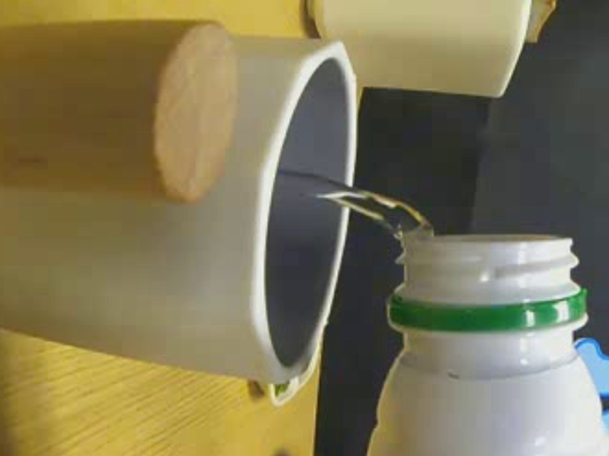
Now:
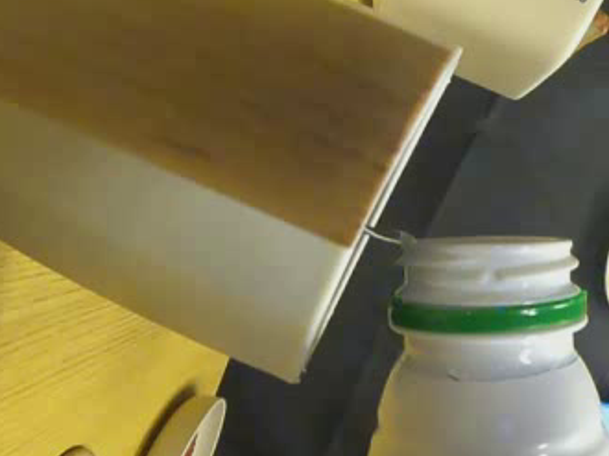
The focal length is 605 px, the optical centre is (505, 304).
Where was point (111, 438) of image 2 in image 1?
out of view
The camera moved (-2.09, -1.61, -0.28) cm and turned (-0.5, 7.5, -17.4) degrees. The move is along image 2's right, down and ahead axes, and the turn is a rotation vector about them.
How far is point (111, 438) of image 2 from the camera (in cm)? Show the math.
Match in image 1: out of view, so can't triangulate
Estimated depth ≈ 33.5 cm
